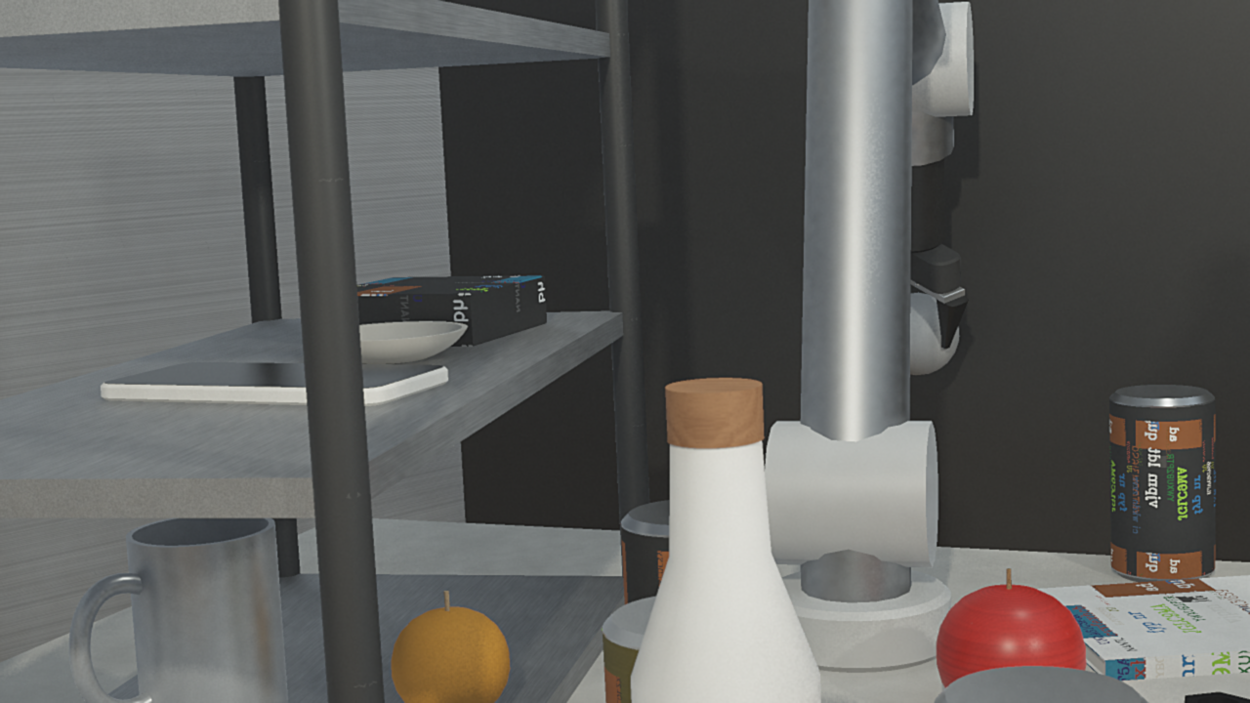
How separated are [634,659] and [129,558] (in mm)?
296

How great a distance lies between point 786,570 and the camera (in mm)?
1204

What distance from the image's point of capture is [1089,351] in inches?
56.17

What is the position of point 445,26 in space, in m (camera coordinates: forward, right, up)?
(0.757, -0.078, 0.141)

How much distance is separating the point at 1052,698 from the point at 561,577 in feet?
1.94

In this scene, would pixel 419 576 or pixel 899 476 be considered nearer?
pixel 899 476

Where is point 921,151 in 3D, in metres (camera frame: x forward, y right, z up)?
(1.297, 0.221, 0.149)

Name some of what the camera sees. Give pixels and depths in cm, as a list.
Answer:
- can [1162,482]: 111.3 cm
- mug [194,613]: 83.9 cm

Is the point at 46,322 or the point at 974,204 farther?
the point at 46,322

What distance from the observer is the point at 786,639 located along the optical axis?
1.752ft

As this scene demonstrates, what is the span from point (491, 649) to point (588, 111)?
783 mm

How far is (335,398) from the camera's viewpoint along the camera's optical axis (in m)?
0.61

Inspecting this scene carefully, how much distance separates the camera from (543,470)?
1.63 m

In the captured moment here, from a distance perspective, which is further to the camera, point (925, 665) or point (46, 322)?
point (46, 322)

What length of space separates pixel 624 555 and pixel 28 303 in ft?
7.74

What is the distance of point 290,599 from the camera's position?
3.714 feet

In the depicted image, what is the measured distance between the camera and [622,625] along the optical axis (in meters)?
0.71

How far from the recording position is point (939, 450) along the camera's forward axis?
148.5cm
